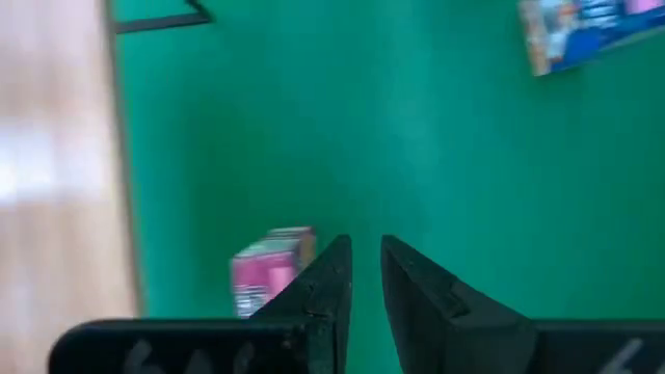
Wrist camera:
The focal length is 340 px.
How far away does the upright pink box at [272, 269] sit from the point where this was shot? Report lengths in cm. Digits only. 23.5
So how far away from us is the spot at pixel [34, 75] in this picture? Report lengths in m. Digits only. 0.211
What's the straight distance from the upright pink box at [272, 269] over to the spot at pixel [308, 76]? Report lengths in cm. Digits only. 20.2
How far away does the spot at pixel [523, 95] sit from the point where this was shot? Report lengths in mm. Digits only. 325
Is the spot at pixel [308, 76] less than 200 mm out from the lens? no
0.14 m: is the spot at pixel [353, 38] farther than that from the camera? yes
